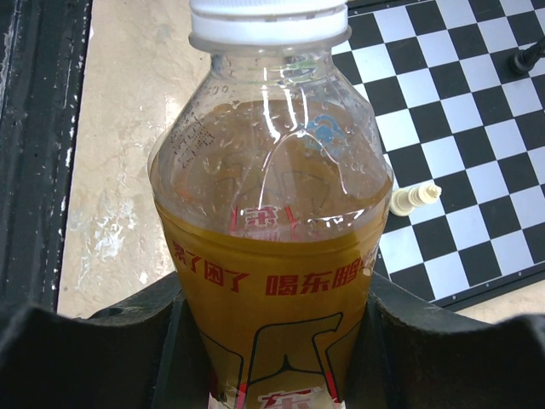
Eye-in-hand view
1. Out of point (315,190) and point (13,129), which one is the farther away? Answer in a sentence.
Comparing point (315,190) with point (13,129), the object at greater depth is point (13,129).
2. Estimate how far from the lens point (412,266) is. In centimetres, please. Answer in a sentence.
Looking through the camera, point (412,266) is about 30.3 cm away.
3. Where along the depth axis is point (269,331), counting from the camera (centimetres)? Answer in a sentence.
The camera sees point (269,331) at a depth of 7.8 cm.
